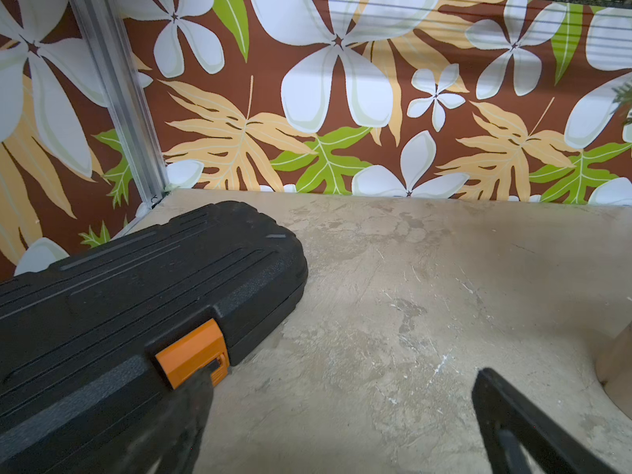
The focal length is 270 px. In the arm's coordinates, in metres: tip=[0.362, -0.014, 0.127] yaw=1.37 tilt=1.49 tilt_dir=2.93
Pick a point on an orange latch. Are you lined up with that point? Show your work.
Orange latch: pixel (200, 348)
Where the gripper would land, going straight down: below the image
Gap right in the image ≈ -0.090 m
Gap up in the image ≈ 0.057 m
Image right, in the arm's axes = (cos(yaw), sin(yaw)) = (cos(1.37), sin(1.37)) = (0.199, 0.980)
Image up, in the arm's axes = (-sin(yaw), cos(yaw)) = (-0.980, 0.199)
Move = gap right × image right + gap up × image up = -0.090 × (0.199, 0.980) + 0.057 × (-0.980, 0.199) = (-0.074, -0.077) m
Goal = tip + move = (0.362, -0.014) + (-0.074, -0.077) = (0.288, -0.091) m
Length of the move = √((-0.074)² + (-0.077)²) = 0.107 m
Lined up (within 0.02 m)? 0.107 ≥ 0.02, so no
